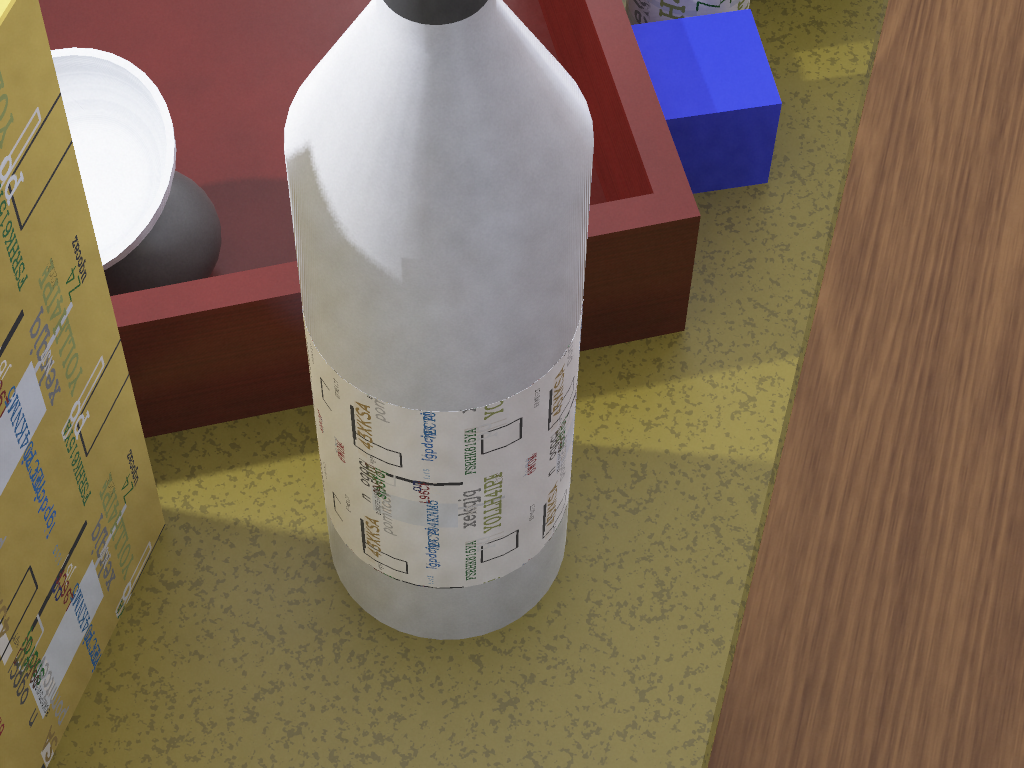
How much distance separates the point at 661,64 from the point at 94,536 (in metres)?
0.301

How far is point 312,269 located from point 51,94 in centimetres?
8.9

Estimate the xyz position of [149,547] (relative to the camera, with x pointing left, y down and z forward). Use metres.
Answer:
(0.133, 0.060, 0.810)

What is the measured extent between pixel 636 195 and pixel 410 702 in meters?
0.212

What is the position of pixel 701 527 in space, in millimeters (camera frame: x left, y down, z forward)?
(-71, 54, 824)

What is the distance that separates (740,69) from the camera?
880 mm

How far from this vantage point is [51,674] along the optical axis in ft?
2.443

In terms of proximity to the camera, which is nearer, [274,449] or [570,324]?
[570,324]

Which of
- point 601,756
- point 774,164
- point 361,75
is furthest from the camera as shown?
point 774,164

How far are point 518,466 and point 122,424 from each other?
138mm

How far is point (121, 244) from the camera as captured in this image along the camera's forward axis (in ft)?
2.601

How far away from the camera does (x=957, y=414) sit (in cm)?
167.6

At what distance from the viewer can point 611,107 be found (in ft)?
2.814

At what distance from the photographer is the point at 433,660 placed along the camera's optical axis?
0.793 m

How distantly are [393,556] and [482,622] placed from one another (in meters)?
0.056

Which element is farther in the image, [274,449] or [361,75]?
[274,449]

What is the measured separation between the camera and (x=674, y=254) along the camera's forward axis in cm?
82.6

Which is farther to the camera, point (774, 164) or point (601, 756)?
point (774, 164)

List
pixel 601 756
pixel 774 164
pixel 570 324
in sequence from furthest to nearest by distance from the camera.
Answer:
pixel 774 164
pixel 601 756
pixel 570 324

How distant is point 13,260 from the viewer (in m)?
0.615

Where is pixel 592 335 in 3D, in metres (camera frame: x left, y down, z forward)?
(-0.031, -0.019, 0.859)

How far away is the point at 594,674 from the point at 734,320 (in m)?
0.165

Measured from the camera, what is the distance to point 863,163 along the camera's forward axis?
1.807 m
